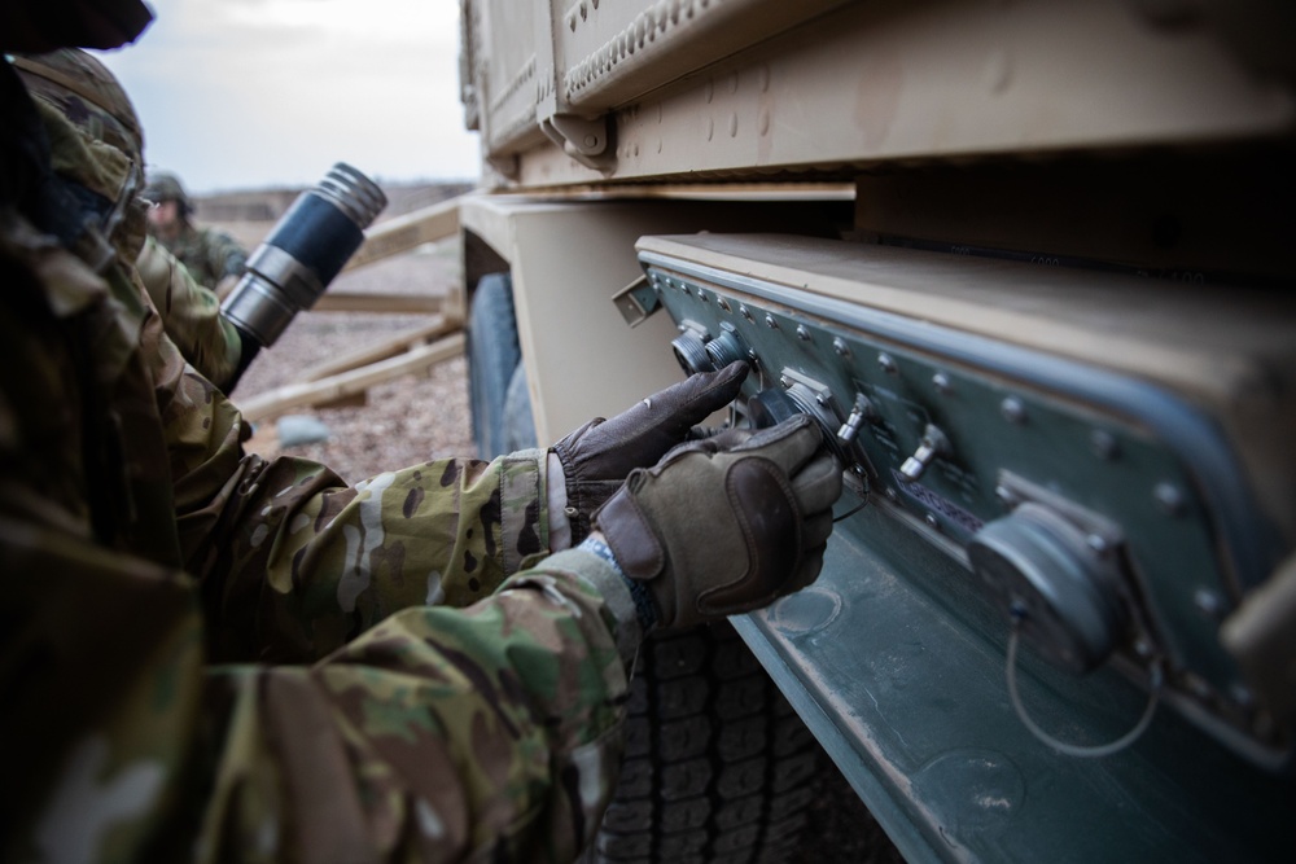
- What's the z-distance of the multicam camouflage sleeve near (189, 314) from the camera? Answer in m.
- About 1.239 m.
